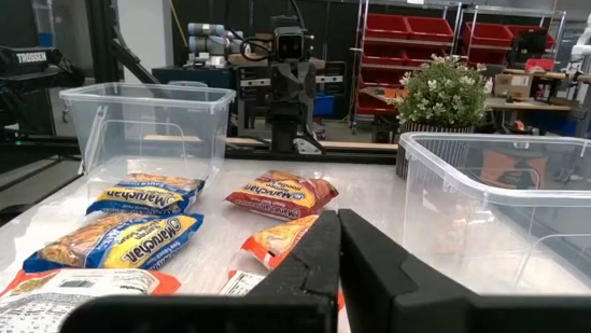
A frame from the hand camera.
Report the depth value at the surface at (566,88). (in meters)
3.187 m.

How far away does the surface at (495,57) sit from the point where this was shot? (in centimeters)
413.1 cm.

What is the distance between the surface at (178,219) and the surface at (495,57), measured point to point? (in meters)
4.707 m.

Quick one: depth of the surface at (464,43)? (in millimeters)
4154 mm.

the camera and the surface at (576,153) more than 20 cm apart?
Yes.

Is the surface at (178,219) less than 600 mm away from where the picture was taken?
Yes.

